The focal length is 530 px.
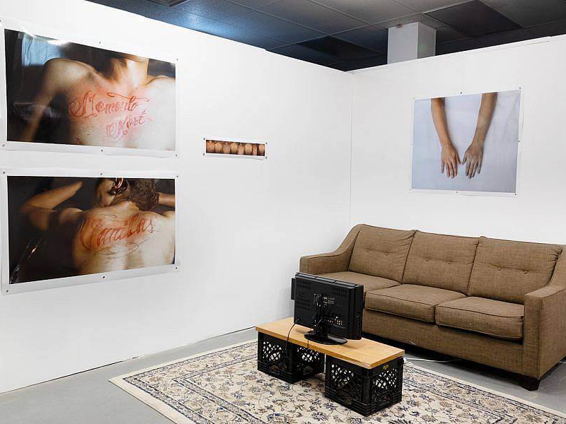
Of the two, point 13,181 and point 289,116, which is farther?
point 289,116

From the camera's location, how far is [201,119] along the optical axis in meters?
4.25

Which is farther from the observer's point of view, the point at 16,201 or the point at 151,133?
the point at 151,133

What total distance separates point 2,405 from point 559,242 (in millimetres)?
4133

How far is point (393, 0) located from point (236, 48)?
5.34 ft

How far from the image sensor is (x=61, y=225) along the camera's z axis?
3.48 metres

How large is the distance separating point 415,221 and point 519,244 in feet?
3.62

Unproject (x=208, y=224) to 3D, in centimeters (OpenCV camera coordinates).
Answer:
(-62, 10, 435)

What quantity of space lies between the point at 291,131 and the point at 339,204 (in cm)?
101

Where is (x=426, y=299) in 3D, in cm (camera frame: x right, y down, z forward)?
(110, 67, 400)

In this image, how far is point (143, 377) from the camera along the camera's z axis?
3.53 meters

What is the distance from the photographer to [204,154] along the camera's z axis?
427cm

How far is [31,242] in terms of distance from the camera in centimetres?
335

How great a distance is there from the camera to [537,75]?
14.1 feet

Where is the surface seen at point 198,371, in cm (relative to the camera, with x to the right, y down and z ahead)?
(-58, 110, 363)

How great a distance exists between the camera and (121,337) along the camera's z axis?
12.6ft

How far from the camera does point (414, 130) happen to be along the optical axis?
510 cm

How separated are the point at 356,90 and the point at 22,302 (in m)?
3.79

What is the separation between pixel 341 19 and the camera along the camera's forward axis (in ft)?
18.1

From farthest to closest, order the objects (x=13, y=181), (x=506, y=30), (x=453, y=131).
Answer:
(x=506, y=30)
(x=453, y=131)
(x=13, y=181)

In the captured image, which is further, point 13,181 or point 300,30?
point 300,30

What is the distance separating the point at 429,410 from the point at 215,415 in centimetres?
126

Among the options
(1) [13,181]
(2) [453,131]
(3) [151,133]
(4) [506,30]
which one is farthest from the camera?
(4) [506,30]
